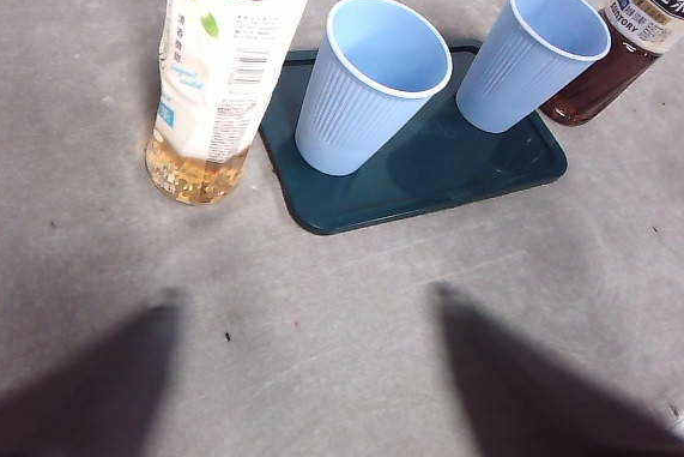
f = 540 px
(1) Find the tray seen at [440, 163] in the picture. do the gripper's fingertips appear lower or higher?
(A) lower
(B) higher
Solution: A
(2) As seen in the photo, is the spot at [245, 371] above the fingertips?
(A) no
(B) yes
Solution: A
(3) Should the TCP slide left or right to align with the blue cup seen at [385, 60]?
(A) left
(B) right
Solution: B
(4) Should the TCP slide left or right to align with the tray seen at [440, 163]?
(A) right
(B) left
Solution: A
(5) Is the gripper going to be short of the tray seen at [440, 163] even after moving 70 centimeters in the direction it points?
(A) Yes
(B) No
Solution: B
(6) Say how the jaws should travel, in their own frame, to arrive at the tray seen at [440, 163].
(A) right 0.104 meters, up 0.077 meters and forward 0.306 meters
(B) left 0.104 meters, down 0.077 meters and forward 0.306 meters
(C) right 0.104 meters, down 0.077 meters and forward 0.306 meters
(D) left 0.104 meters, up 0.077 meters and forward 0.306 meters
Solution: C
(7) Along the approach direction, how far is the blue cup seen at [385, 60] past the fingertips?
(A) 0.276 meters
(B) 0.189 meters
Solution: A
